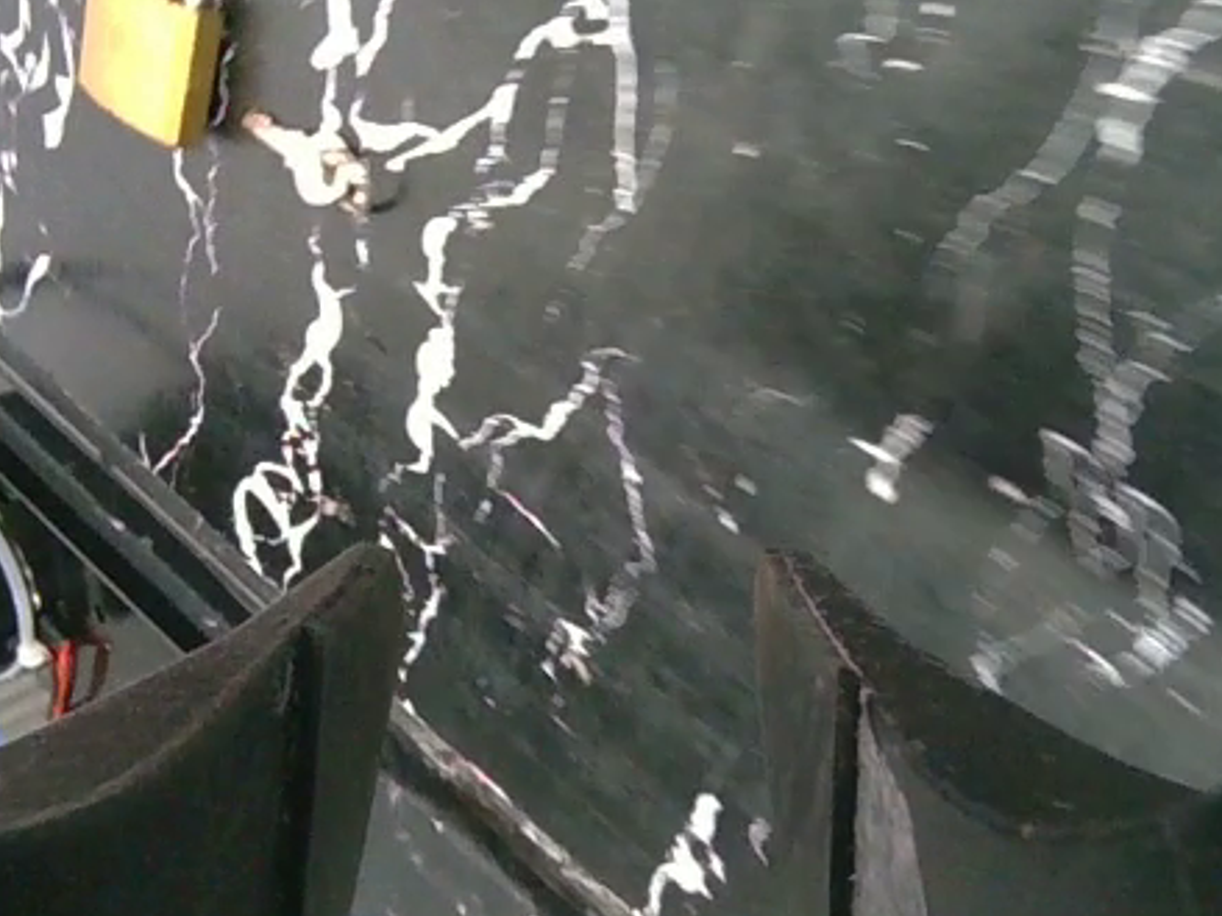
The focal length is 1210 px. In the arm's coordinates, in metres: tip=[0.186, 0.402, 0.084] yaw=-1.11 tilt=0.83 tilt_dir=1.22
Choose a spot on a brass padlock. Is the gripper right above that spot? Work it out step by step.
Brass padlock: pixel (151, 34)
Where the gripper would land: (830, 434)
Error right in the picture ≈ -0.156 m
Error up in the picture ≈ 0.065 m
Picture right, in the arm's axes = (cos(yaw), sin(yaw)) = (cos(-1.11), sin(-1.11)) = (0.445, -0.896)
Picture up, in the arm's axes = (-sin(yaw), cos(yaw)) = (0.896, 0.445)
Move = error right · picture right + error up · picture up = -0.156 · (0.445, -0.896) + 0.065 · (0.896, 0.445) = (-0.011, 0.169) m
Goal = tip + move = (0.186, 0.402) + (-0.011, 0.169) = (0.175, 0.571) m
Distance to move = √((-0.011)² + 0.169²) = 0.169 m
Lined up (within 0.02 m)? 0.169 ≥ 0.02, so no
